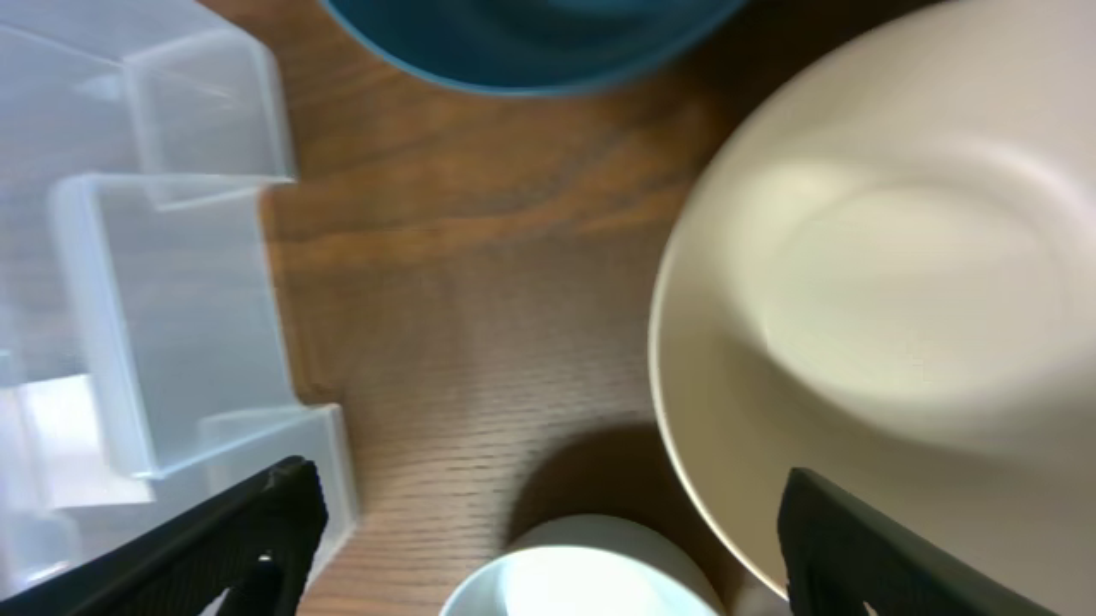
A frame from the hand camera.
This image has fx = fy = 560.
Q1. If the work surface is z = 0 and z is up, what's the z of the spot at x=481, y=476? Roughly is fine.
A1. 0 cm

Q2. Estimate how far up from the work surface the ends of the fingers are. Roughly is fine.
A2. 13 cm

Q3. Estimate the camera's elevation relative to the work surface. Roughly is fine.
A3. 22 cm

